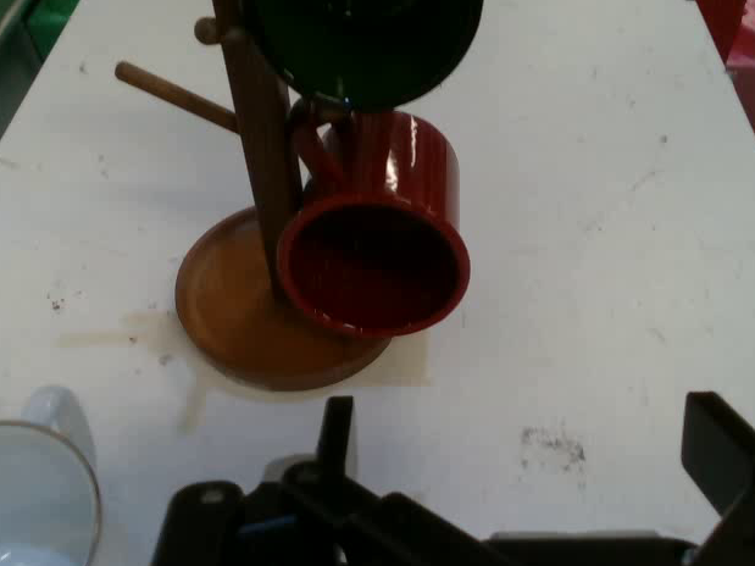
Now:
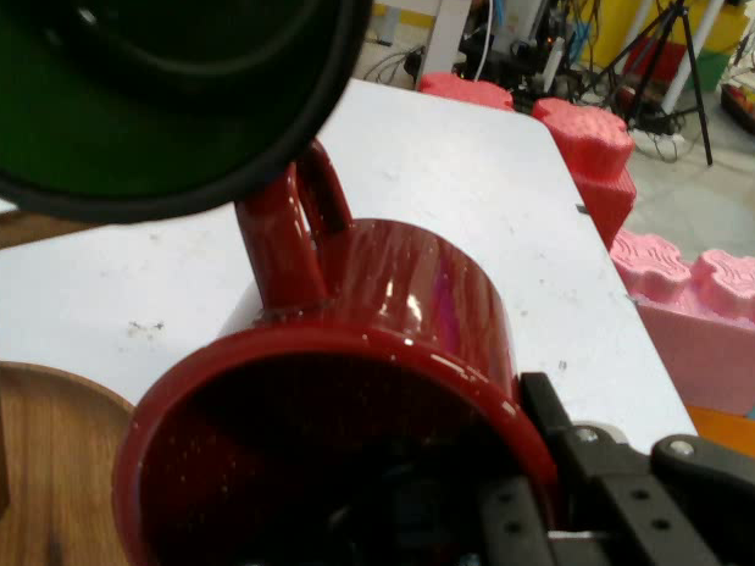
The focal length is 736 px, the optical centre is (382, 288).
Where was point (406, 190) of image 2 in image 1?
[528, 14]
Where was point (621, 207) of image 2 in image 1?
out of view
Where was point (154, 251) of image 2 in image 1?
hidden
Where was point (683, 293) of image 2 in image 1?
out of view
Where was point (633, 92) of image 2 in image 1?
out of view
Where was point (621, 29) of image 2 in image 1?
out of view
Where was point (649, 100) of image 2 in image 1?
out of view
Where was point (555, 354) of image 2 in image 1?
[657, 132]
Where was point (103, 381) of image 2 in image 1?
hidden
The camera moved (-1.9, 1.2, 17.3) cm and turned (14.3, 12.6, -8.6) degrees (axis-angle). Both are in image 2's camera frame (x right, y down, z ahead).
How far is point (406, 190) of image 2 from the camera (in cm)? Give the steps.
Match in image 1: (528, 14)
Lens distortion: small
Without the rotation = (528, 14) rotated by (-14.3, -12.6, 8.6) degrees = (384, 224)
Parallax in y = 224 - 190 = 34 px
Pixels from centre = 224 - 288 = -64 px
Depth = (focal length * move down - pixels from centre * move ahead) / parallax = (736 * 1.2 - (-64) * 17.3) / 34 = (883.2 - (-1107.2)) / 34 = 1990.4 / 34 = 58.5 cm
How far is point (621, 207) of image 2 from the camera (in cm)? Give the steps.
Match in image 1: out of view, so can't triangulate
Depth ≈ 91.2 cm
